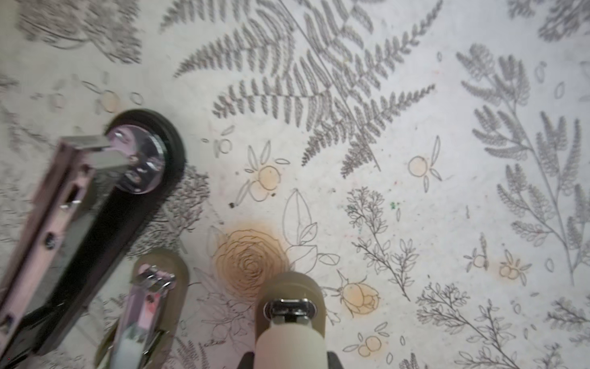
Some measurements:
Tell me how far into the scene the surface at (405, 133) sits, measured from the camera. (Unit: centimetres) About 12.0 cm.
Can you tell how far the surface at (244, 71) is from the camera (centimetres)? About 12.1 cm.
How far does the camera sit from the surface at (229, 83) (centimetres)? About 12.3 cm.
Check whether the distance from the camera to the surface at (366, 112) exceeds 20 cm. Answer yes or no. No.
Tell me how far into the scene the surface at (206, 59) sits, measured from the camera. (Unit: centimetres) About 12.2 cm.
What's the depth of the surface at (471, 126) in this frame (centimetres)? About 11.7 cm.
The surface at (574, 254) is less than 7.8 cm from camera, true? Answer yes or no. No.
